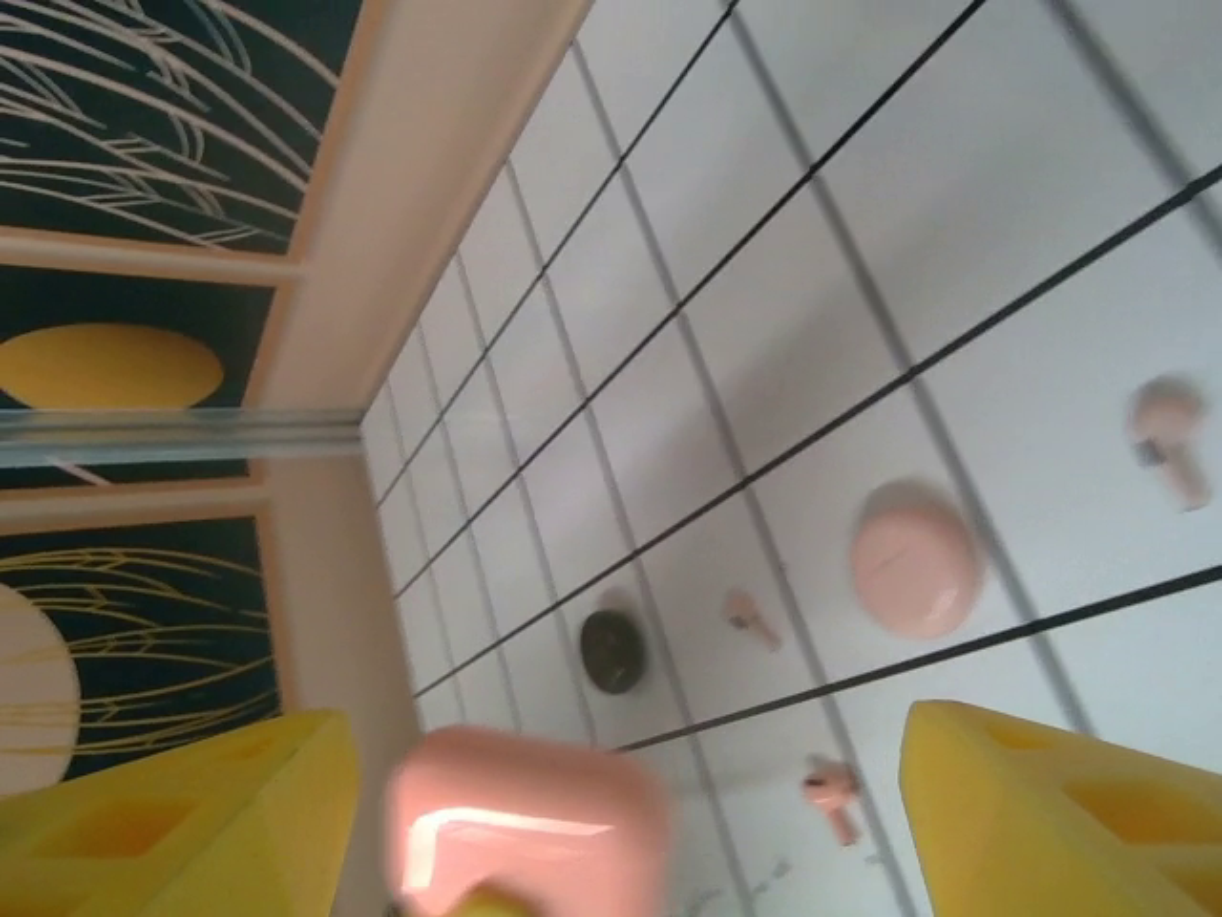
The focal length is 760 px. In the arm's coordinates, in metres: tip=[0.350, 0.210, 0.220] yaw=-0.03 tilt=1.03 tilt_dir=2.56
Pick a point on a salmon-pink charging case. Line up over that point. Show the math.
Salmon-pink charging case: at (919, 574)
Spot straight below the gripper: right of the image
Gap right in the image ≈ -0.085 m
Gap up in the image ≈ -0.005 m
Image right, in the arm's axes = (cos(yaw), sin(yaw)) = (cos(-0.03), sin(-0.03)) = (1.000, -0.030)
Image up, in the arm's axes = (-sin(yaw), cos(yaw)) = (0.030, 1.000)
Move = gap right · image right + gap up · image up = -0.085 · (1.000, -0.030) + (-0.005) · (0.030, 1.000) = (-0.085, -0.002) m
New position = tip + move = (0.350, 0.210) + (-0.085, -0.002) = (0.265, 0.208) m
Length of the move = √((-0.085)² + (-0.002)²) = 0.085 m
Lined up before moving (within 0.02 m)? 0.085 ≥ 0.02, so no
